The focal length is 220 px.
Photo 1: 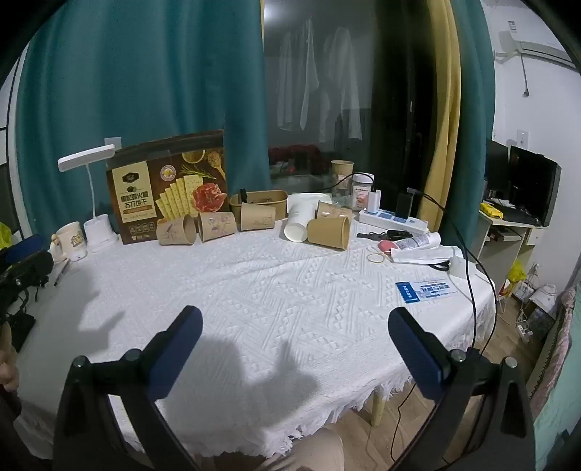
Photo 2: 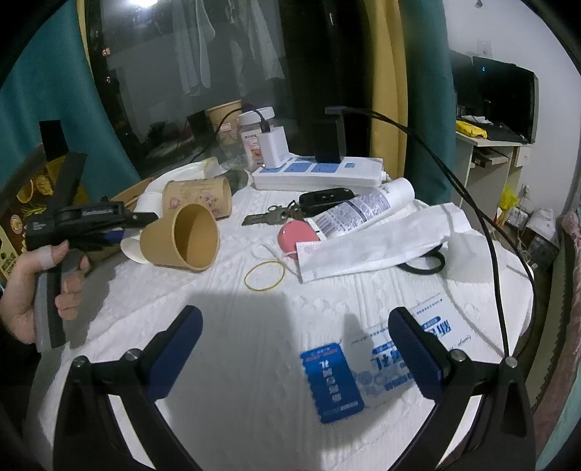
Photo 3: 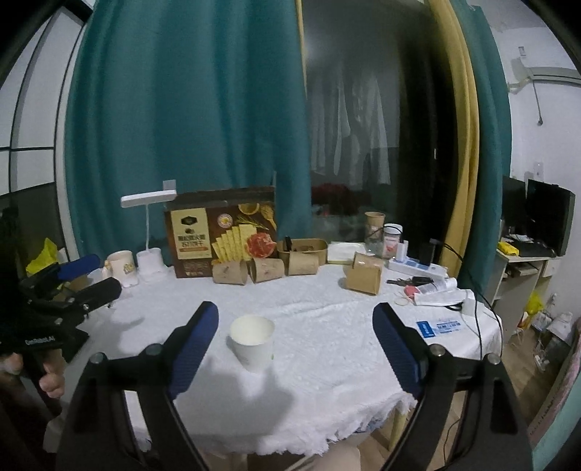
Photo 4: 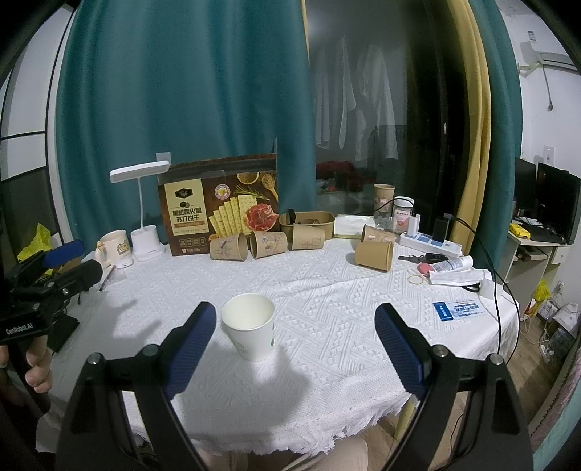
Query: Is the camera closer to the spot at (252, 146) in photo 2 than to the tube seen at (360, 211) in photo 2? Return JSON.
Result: {"estimate": false}
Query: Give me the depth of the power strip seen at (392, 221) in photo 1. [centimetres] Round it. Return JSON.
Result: {"estimate_cm": 54}
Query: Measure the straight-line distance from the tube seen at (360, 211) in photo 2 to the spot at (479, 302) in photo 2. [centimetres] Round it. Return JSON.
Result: {"estimate_cm": 15}
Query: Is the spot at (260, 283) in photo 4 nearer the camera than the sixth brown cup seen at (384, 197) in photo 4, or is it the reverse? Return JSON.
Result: {"estimate": "spot at (260, 283) in photo 4"}
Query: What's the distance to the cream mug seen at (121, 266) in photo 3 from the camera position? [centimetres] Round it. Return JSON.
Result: {"estimate_cm": 56}
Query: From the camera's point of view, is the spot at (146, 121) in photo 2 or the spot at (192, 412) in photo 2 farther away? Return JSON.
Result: {"estimate": "spot at (146, 121) in photo 2"}
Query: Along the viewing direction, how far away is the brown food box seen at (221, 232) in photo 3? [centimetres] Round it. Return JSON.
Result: {"estimate_cm": 62}
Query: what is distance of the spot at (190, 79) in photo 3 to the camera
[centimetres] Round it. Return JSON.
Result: {"estimate_cm": 53}
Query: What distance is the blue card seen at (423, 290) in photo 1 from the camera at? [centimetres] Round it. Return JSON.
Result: {"estimate_cm": 35}
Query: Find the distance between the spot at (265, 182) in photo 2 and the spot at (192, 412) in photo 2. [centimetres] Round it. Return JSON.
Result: {"estimate_cm": 30}
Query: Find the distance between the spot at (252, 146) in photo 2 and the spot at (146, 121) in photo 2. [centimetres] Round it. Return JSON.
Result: {"estimate_cm": 48}
